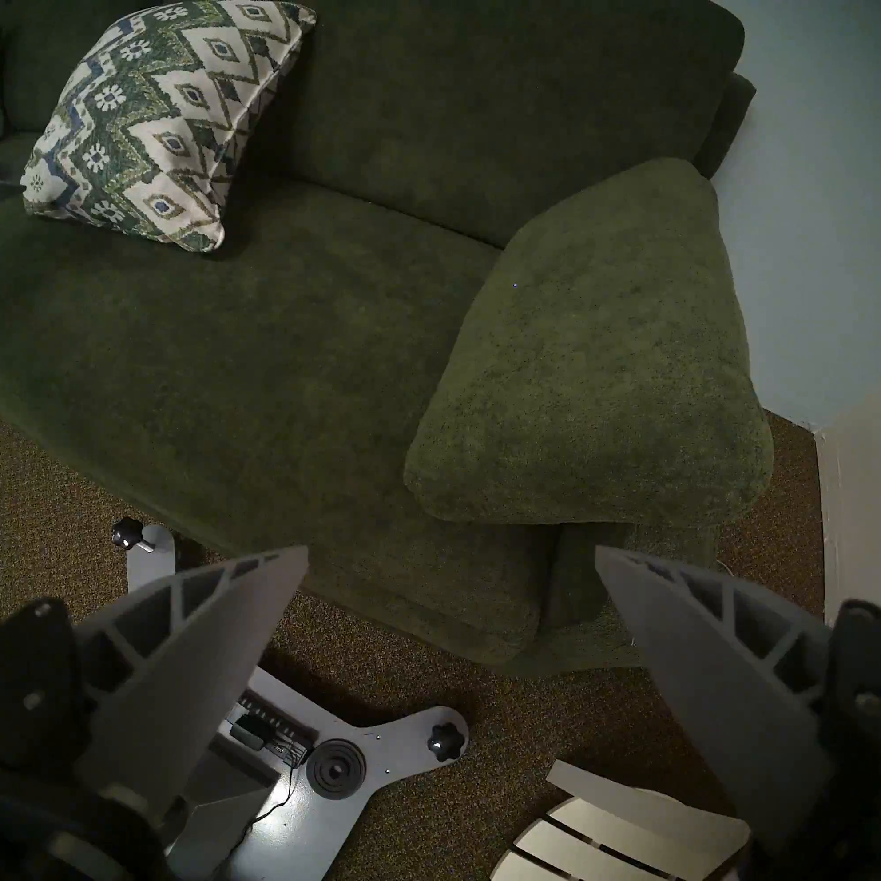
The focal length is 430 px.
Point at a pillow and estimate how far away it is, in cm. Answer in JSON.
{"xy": [596, 399], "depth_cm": 29.2}
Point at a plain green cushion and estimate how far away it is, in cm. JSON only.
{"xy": [244, 390], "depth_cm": 48.4}
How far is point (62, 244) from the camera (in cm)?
55.3
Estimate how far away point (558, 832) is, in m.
0.64
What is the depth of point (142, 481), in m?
0.47
